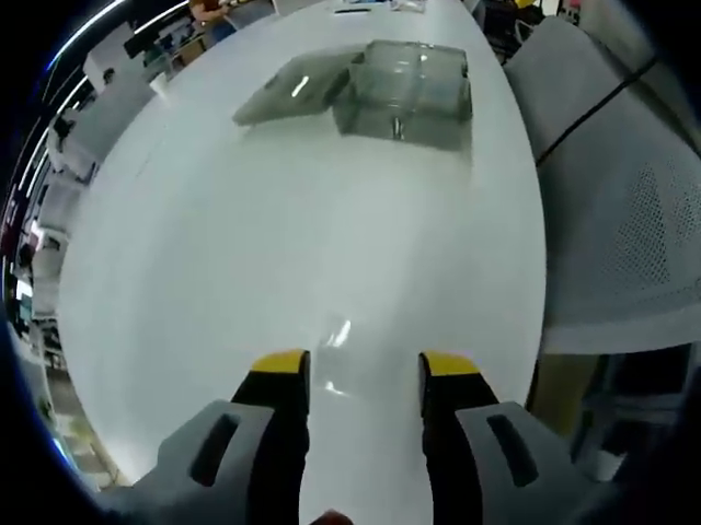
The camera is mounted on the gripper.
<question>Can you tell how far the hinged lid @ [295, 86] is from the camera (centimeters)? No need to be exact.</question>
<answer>22 centimeters</answer>
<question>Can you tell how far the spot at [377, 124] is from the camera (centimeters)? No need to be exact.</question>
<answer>20 centimeters</answer>
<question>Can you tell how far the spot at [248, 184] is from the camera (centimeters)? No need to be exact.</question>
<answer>19 centimeters</answer>
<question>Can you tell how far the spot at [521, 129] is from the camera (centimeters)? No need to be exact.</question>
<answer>19 centimeters</answer>
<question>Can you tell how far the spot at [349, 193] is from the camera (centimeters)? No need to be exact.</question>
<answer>18 centimeters</answer>
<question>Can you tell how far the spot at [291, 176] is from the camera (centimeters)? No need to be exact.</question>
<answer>19 centimeters</answer>
